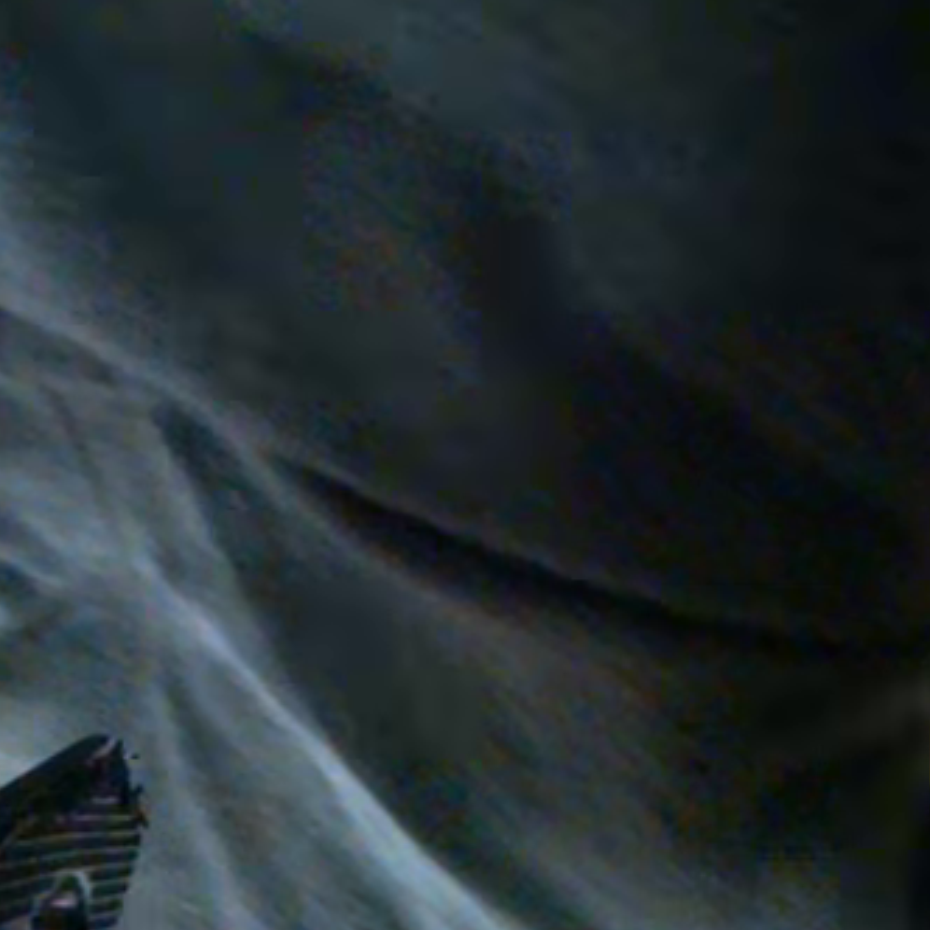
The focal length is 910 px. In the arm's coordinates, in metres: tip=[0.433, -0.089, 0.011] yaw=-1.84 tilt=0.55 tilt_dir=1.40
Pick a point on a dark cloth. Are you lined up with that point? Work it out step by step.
Dark cloth: at (670, 233)
Going straight down, the gripper lands at: (559, 675)
Gap right in the image ≈ 0.011 m
Gap up in the image ≈ 0.056 m
Image right, in the arm's axes = (cos(yaw), sin(yaw)) = (cos(-1.84), sin(-1.84)) = (-0.266, -0.964)
Image up, in the arm's axes = (-sin(yaw), cos(yaw)) = (0.964, -0.266)
Move = gap right · image right + gap up · image up = 0.011 · (-0.266, -0.964) + 0.056 · (0.964, -0.266) = (0.051, -0.026) m
New position = tip + move = (0.433, -0.089) + (0.051, -0.026) = (0.484, -0.115) m
Distance to move = √(0.051² + (-0.026)²) = 0.057 m
Lined up (within 0.02 m)? 0.057 ≥ 0.02, so no
